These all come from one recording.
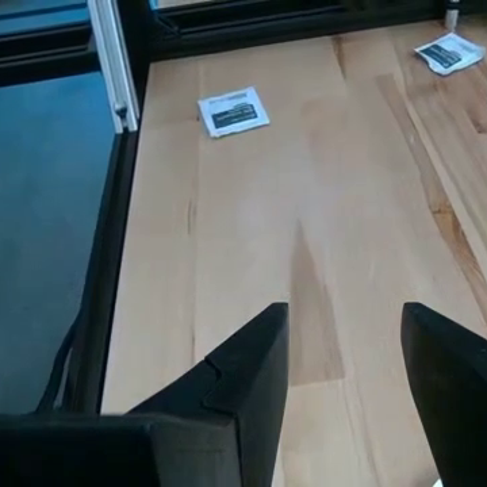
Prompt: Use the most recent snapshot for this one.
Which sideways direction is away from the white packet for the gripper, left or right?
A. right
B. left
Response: B.

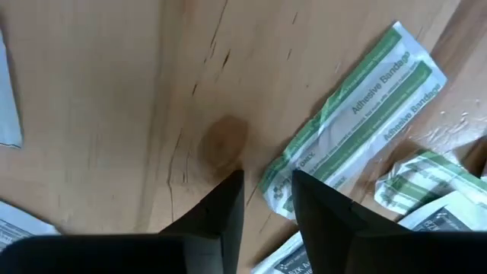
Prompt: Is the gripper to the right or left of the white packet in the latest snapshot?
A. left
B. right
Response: A.

